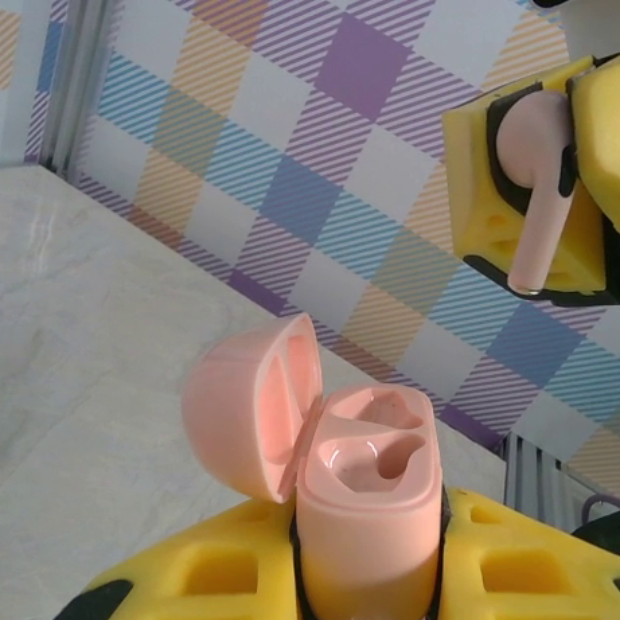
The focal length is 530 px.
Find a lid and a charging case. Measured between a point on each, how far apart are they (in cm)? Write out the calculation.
Lid: at (248, 417), depth ~ 6.5 cm
Charging case: at (365, 525), depth ~ 6.3 cm
Difference in the image plane ~ 1.9 cm
Depth difference = 6.5 - 6.3 = 0.2 cm
Distance = sqrt(difference in the image plane**2 + depth difference**2) = sqrt(1.9**2 + 0.2**2) = 1.9 cm
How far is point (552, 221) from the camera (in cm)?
8.4
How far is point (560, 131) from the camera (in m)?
0.08
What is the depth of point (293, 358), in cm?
9.0
